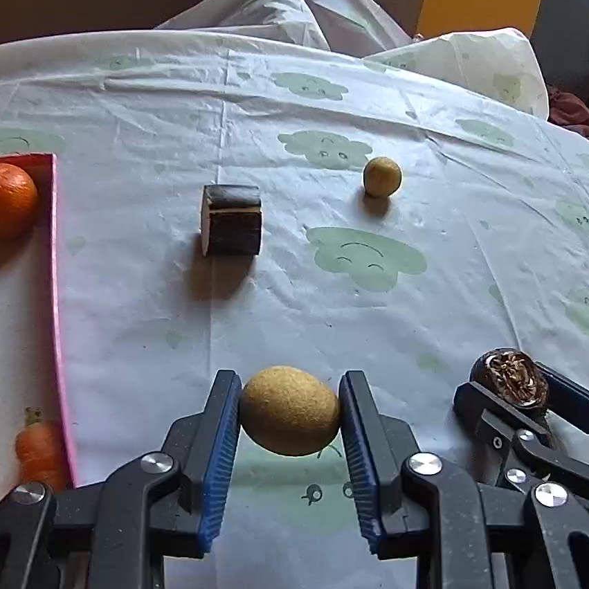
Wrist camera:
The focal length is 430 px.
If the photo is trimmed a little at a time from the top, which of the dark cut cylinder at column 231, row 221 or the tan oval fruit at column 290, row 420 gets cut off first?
the dark cut cylinder

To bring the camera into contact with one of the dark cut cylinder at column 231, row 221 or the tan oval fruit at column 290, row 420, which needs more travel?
the dark cut cylinder

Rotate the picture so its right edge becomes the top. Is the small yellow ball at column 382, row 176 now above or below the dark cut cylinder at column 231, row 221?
above

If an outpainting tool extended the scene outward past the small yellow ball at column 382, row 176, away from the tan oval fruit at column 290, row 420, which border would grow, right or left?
right

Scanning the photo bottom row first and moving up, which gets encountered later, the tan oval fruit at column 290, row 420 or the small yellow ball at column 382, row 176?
the small yellow ball

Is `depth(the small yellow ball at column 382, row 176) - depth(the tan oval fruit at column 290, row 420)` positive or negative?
positive

